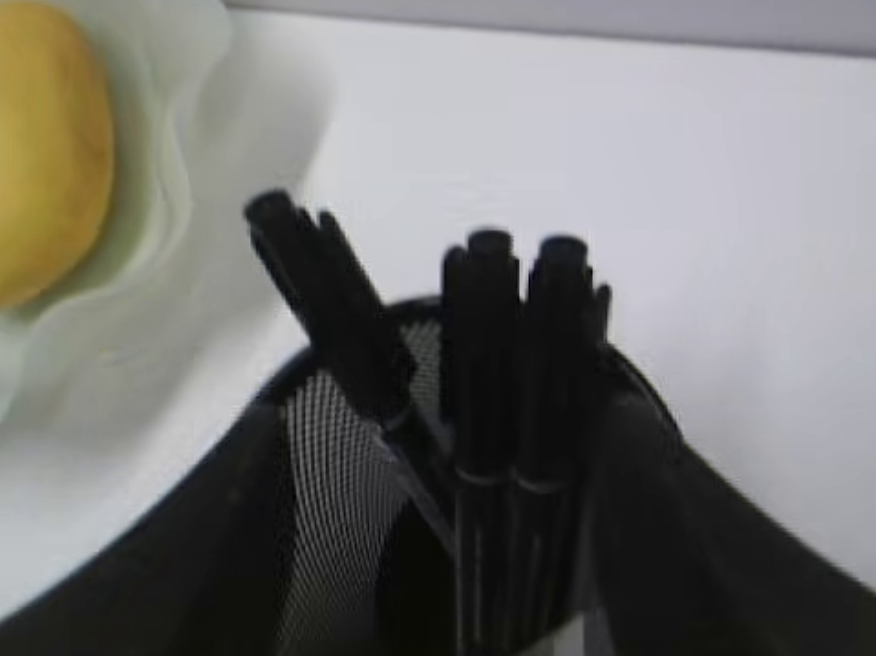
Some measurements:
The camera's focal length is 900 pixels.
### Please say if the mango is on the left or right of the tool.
left

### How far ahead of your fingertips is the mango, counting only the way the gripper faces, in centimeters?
17.5 cm

